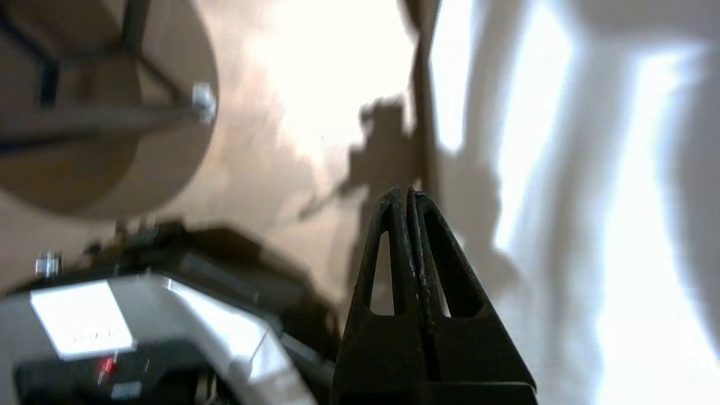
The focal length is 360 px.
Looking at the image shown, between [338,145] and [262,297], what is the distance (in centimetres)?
26.6

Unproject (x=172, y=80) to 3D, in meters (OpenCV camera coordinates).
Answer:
(-0.303, -0.201, 0.581)

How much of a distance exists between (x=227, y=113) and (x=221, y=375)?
392mm

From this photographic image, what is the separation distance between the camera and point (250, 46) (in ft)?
1.85

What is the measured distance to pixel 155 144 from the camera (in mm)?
609

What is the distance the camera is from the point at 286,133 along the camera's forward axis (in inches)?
23.51

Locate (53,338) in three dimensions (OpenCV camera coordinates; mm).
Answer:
(-389, 169, 458)

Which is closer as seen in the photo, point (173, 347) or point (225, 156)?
point (173, 347)

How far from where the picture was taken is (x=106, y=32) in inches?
22.27

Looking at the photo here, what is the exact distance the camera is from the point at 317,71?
1.875 feet

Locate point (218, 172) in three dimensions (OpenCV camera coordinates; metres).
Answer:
(-0.242, -0.057, 0.618)

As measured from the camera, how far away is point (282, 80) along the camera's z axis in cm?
57.7

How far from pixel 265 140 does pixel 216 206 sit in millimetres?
146

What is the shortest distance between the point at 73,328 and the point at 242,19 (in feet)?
1.59

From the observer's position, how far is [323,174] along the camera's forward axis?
0.61 m

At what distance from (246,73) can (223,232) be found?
273 millimetres

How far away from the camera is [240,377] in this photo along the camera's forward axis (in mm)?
458

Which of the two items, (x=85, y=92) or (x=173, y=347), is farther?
(x=85, y=92)

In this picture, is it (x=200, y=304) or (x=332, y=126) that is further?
(x=332, y=126)

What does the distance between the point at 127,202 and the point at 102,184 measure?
0.167ft

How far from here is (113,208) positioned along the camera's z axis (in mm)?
640
